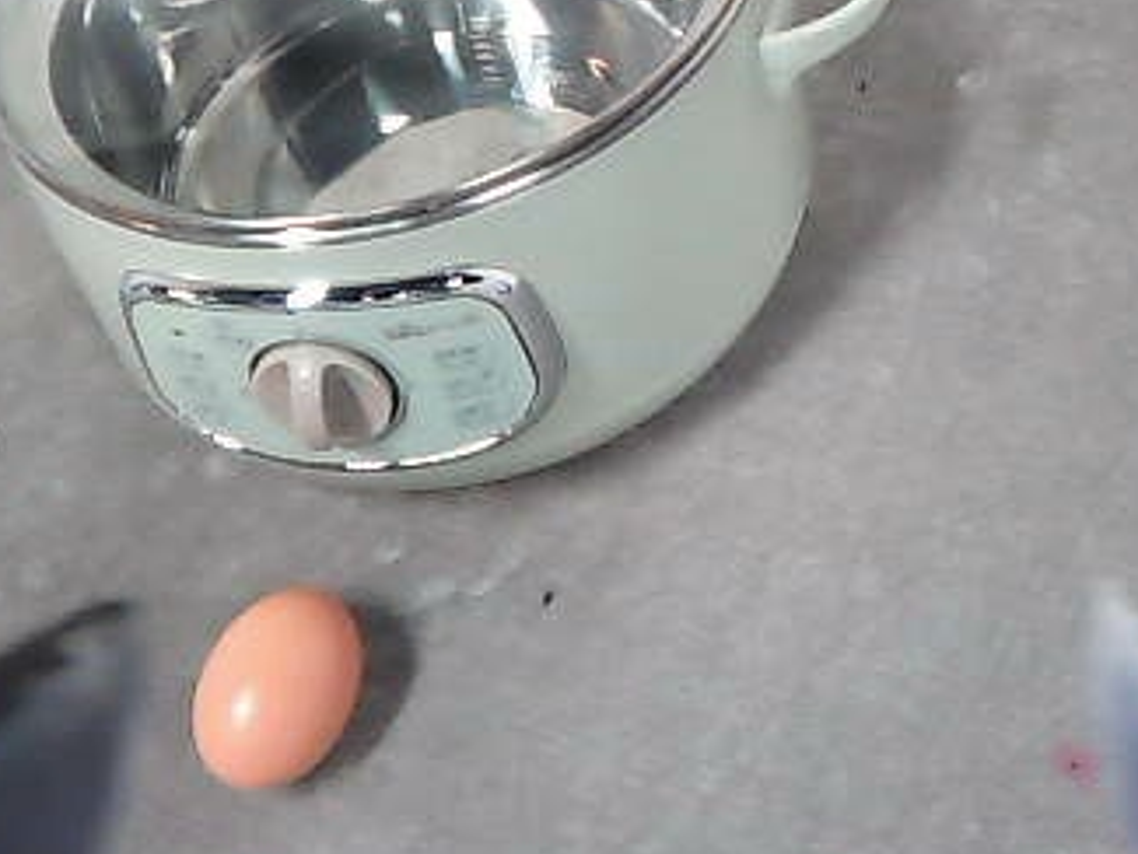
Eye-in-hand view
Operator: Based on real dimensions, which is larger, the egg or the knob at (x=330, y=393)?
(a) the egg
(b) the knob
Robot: a
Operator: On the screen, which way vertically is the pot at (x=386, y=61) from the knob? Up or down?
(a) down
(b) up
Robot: b
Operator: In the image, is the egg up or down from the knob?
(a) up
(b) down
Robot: b
